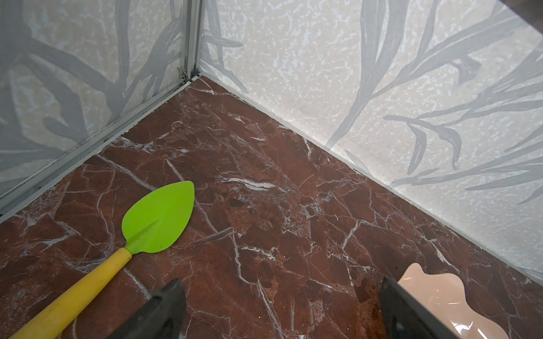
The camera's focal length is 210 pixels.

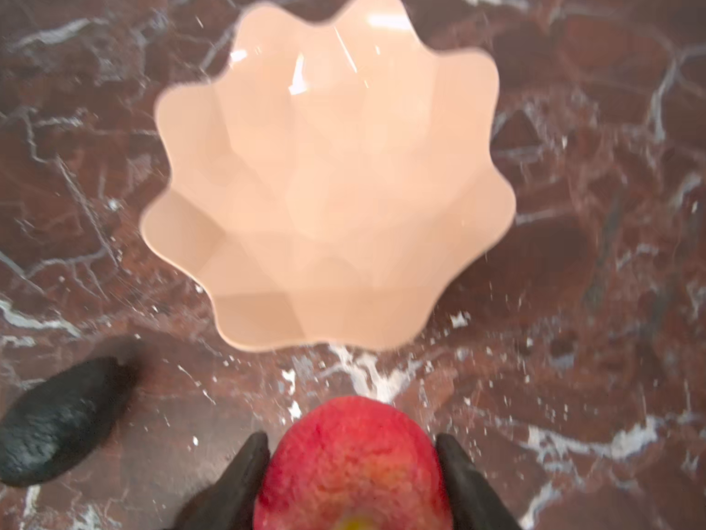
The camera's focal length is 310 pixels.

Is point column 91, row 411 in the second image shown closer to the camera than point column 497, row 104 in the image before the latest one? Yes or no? Yes.
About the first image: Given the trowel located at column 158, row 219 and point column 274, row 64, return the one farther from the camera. point column 274, row 64
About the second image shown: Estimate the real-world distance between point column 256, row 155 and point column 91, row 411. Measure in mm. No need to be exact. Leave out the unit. 220
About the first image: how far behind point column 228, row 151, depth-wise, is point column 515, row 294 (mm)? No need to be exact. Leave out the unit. 79
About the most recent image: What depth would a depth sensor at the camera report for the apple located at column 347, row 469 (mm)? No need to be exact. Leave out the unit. 76
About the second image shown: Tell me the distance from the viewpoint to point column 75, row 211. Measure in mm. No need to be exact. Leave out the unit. 297
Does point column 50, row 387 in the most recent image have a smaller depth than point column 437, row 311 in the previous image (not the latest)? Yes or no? Yes.
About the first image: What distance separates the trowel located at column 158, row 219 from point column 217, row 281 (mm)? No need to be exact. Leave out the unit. 111
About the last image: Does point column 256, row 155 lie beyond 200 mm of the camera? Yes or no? Yes.
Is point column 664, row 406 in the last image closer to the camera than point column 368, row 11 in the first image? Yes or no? Yes.
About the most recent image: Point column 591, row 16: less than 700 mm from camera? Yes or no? Yes.
